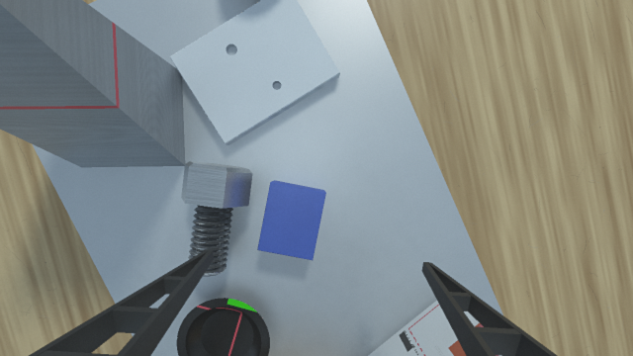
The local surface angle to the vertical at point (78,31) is 0 deg.
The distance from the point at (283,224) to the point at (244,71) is 9 centimeters.
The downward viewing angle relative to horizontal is 87 deg.
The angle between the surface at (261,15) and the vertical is 90 deg.
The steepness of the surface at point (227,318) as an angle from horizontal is 0 deg.
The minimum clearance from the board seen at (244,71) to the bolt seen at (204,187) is 1 centimeter.
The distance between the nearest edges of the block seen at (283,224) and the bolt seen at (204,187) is 1 centimeter.
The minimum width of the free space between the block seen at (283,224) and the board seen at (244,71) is 3 centimeters.
